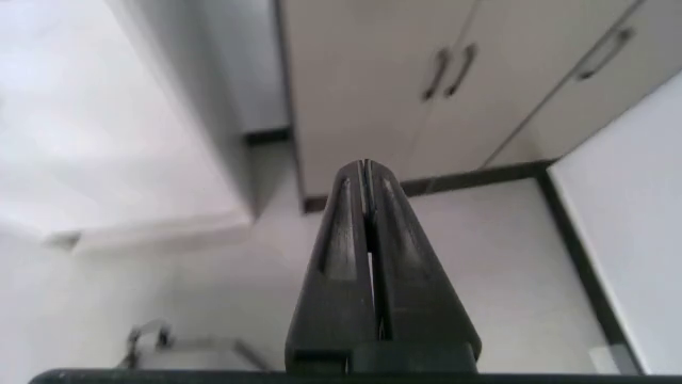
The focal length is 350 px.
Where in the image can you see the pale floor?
[501, 278]

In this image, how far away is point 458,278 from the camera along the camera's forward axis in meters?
1.191
